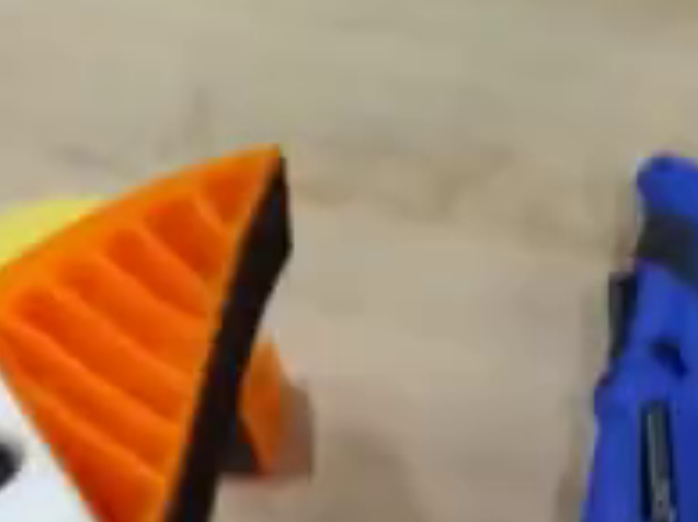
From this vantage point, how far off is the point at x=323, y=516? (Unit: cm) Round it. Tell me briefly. The estimated depth of the point at x=323, y=516 from the camera is 48 centimeters.
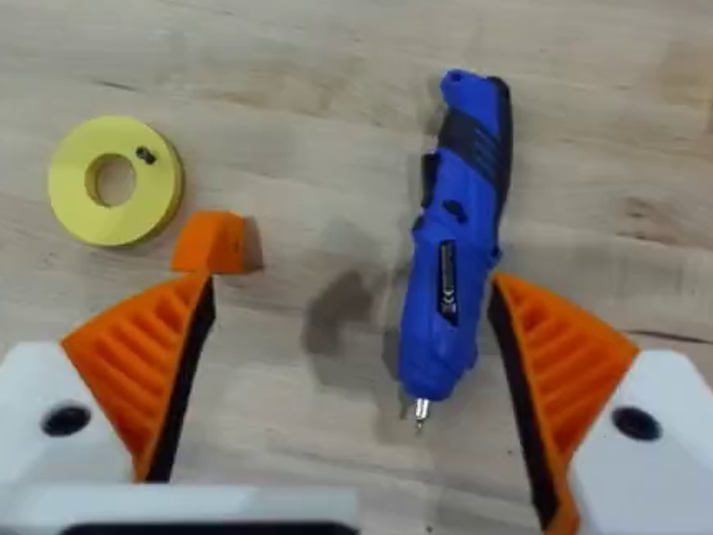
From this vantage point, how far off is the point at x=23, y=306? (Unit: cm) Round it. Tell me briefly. The estimated depth of the point at x=23, y=306 from the camera is 42 centimeters.
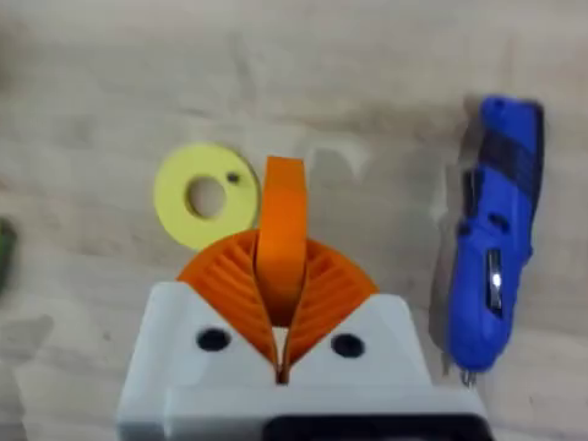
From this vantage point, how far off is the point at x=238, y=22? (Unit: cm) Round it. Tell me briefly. The estimated depth of the point at x=238, y=22 from the camera is 37 centimeters.
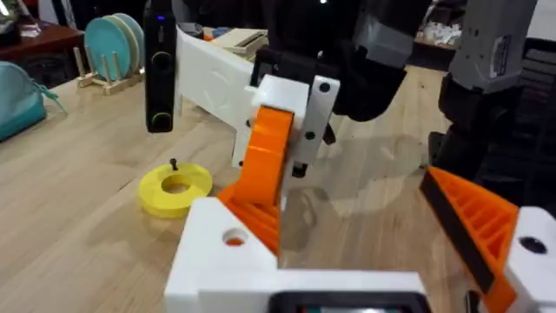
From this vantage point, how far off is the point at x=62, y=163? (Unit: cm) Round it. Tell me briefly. The estimated depth of the point at x=62, y=163 from the camera is 44 centimeters.
